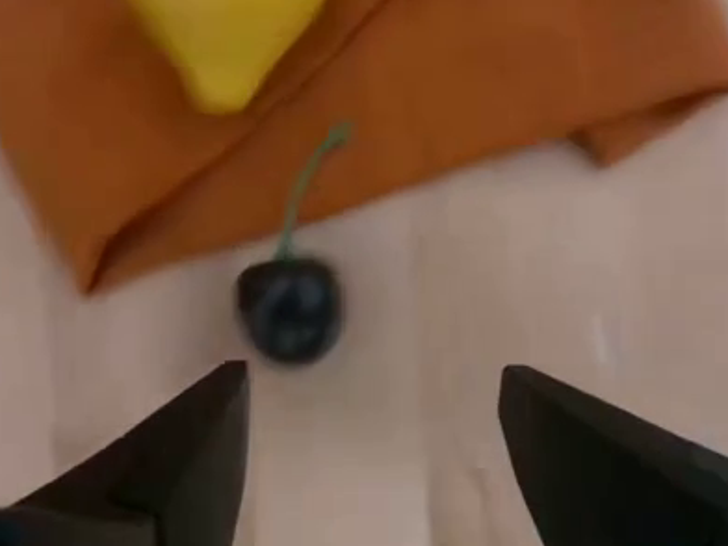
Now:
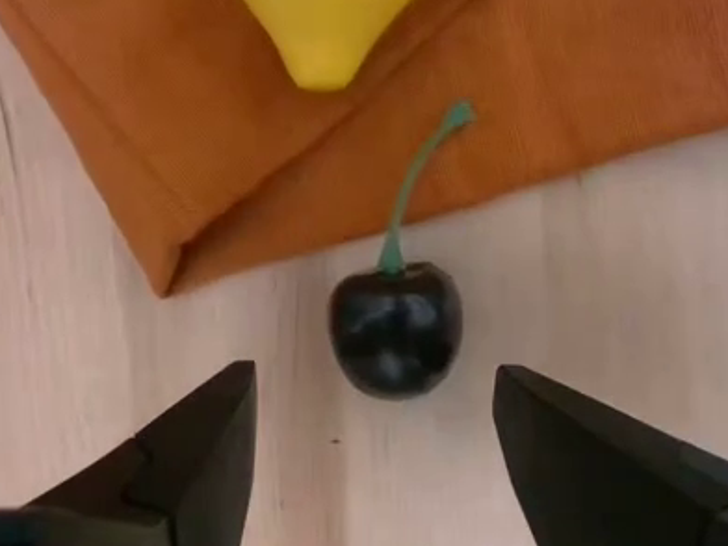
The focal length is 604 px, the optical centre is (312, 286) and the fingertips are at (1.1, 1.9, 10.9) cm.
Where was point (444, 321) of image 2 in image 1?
[330, 300]
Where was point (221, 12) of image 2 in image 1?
[134, 46]
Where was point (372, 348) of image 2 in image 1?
[272, 322]
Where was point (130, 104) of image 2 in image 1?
[58, 119]
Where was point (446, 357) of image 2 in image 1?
[333, 331]
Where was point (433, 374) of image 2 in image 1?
[322, 345]
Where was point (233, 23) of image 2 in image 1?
[143, 55]
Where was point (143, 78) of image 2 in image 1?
[69, 98]
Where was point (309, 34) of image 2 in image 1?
[214, 60]
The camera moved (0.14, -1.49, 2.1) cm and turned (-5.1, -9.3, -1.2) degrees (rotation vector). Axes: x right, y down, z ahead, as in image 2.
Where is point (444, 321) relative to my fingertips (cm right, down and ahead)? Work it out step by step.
Match in image 1: (330, 300)
Lens distortion: small
Without the rotation = (330, 300) rotated by (5.1, 9.3, 1.2) degrees = (430, 247)
Disparity in y = 247 - 321 = -74 px
Pixels from centre = 247 - 286 = -39 px
Depth = (focal length · move down - pixels from centre · move ahead) / disparity = (604 · (-1.49) - (-39) · 2.1) / (-74) = (-899.96 - (-81.9)) / (-74) = -818.06 / (-74) = 11.1 cm
Right of the camera = (x - centre x) · depth / focal length = (444 - 312) · 11.1 / 604 = 2.4 cm
Down from the camera = (y - centre y) · depth / focal length = (321 - 286) · 11.1 / 604 = 0.6 cm
Offset = (right, down, depth) - fingertips = (2.4, 0.6, 11.1) - (1.1, 1.9, 10.9) = (1.3, -1.3, 0.2) cm
Would the fingertips close on that exact spot? maybe
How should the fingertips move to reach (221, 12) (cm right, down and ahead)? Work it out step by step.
Match in image 1: (134, 46)
Lens distortion: small
Without the rotation = (134, 46) rotated by (5.1, 9.3, 1.2) degrees = (237, -12)
Disparity in y = -12 - 12 = -24 px
Pixels from centre = -12 - 286 = -298 px
Depth = (focal length · move down - pixels from centre · move ahead) / disparity = (604 · (-1.49) - (-298) · 2.1) / (-24) = (-899.96 - (-625.8)) / (-24) = -274.16 / (-24) = 11.4 cm
Right of the camera = (x - centre x) · depth / focal length = (221 - 312) · 11.4 / 604 = -1.7 cm
Down from the camera = (y - centre y) · depth / focal length = (12 - 286) · 11.4 / 604 = -5.2 cm
Offset = (right, down, depth) - fingertips = (-1.7, -5.2, 11.4) - (1.1, 1.9, 10.9) = (-2.8, -7.1, 0.5) cm
Would the fingertips close on that exact spot? no
